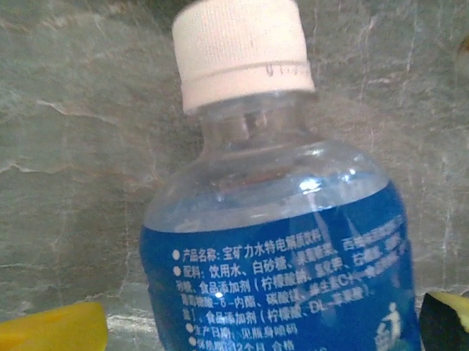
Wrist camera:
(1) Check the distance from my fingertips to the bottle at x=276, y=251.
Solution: 0.046 m from the fingertips.
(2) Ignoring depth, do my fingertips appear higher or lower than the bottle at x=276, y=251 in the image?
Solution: The fingertips are lower in the image.
